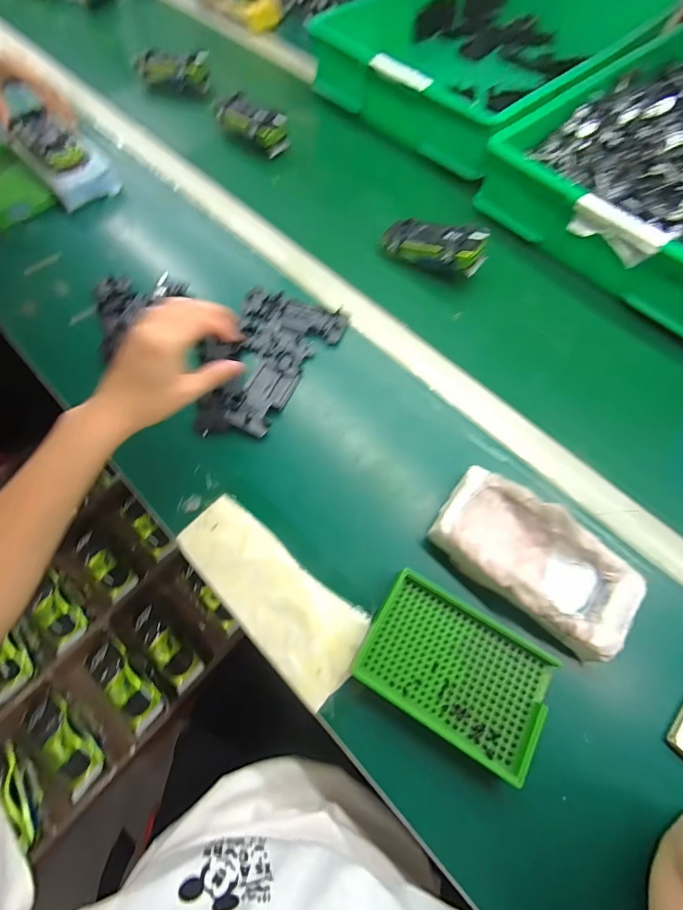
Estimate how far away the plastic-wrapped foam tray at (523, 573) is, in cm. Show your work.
Edges: (450, 494), (630, 628)
Physical size ≈ 19.9 cm
Size in the image = sqrt((630 - 450)^2 + (628 - 494)^2) = 224 px
Focal length ≈ 370 px
Depth = focal length * physical size / size in the image = 370 * 19.9 / 224 = 32.9 cm
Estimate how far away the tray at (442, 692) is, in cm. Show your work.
Edges: (371, 622), (542, 728)
Physical size ≈ 16.0 cm
Size in the image = sqrt((542 - 371)^2 + (728 - 622)^2) = 201 px
Depth = focal length * physical size / size in the image = 370 * 16.0 / 201 = 29.5 cm
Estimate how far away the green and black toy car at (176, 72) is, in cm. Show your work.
Edges: (135, 69), (209, 70)
Physical size ≈ 12.5 cm
Size in the image = sqrt((209 - 135)^2 + (70 - 69)^2) = 74 px
Depth = focal length * physical size / size in the image = 370 * 12.5 / 74 = 62.5 cm
